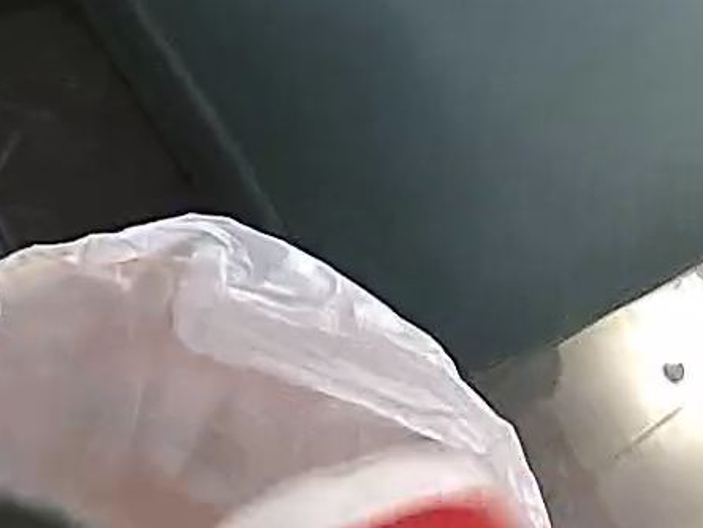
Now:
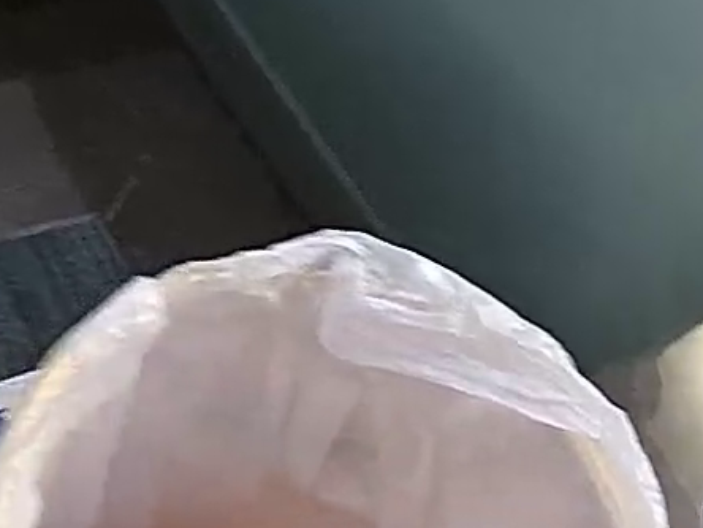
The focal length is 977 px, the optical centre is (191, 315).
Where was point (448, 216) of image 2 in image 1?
[345, 189]
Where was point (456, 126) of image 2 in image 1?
[351, 98]
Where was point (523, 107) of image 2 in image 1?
[423, 81]
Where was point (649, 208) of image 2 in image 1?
[554, 194]
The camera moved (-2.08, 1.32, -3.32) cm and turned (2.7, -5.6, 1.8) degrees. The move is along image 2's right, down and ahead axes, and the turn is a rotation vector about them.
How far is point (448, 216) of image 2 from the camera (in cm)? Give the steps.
In image 1: (345, 189)
Lens distortion: too large to triangulate
Estimated depth ≈ 60.0 cm
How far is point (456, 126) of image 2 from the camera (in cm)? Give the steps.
In image 1: (351, 98)
Lens distortion: too large to triangulate
Estimated depth ≈ 60.0 cm
